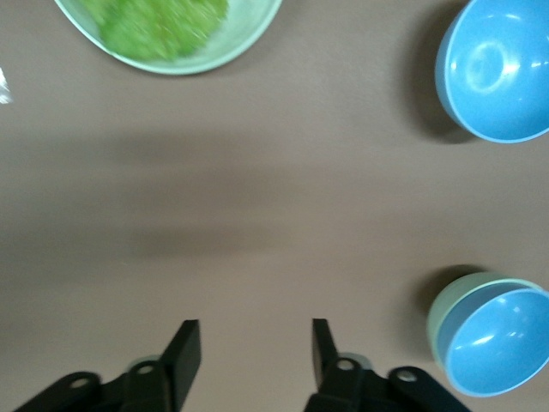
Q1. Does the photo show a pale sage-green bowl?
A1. Yes.

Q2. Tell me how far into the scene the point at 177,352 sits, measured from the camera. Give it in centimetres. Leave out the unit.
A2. 12.7

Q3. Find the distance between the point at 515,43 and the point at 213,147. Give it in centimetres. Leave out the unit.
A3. 29.7

